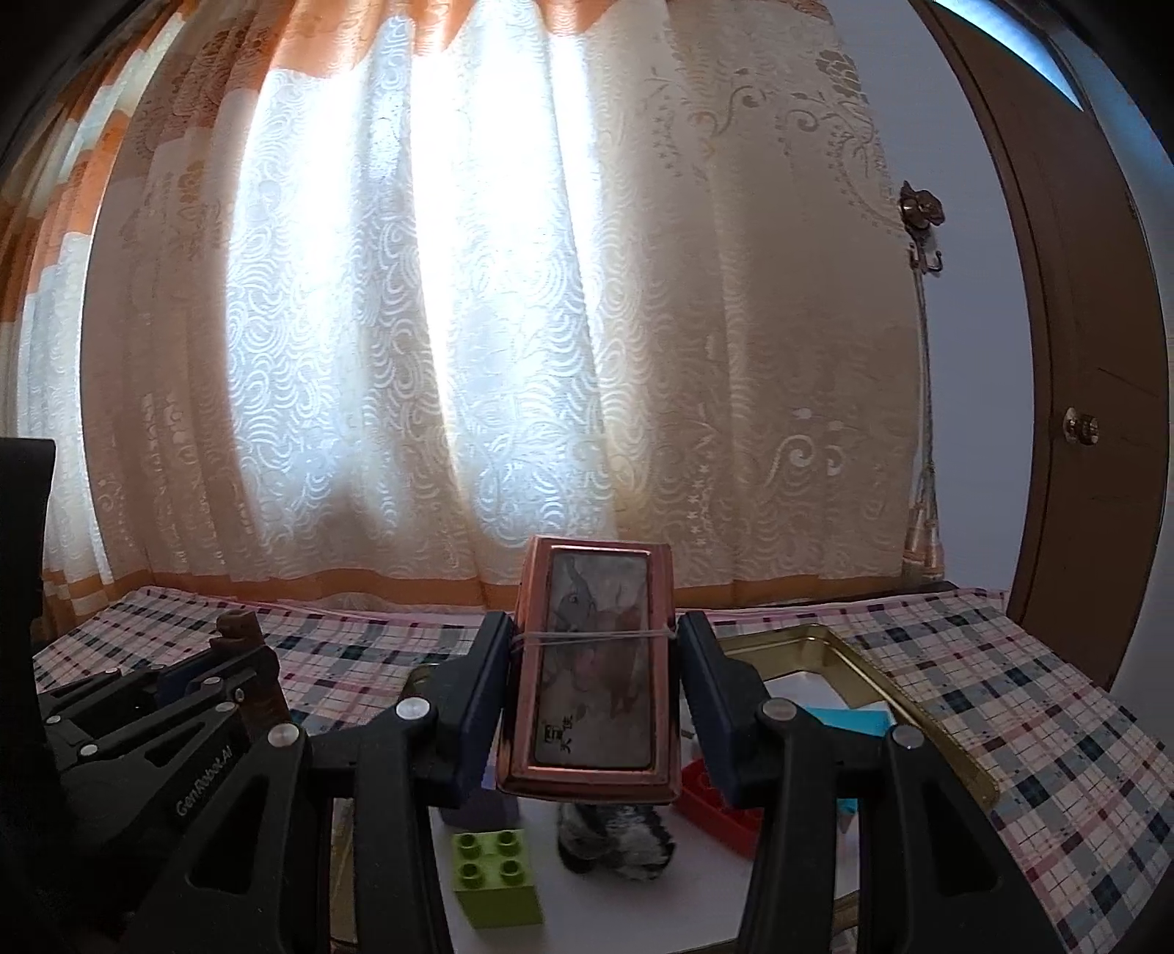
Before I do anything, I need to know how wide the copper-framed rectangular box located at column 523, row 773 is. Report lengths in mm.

~40 millimeters

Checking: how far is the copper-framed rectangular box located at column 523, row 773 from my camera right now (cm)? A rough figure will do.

~9 centimeters

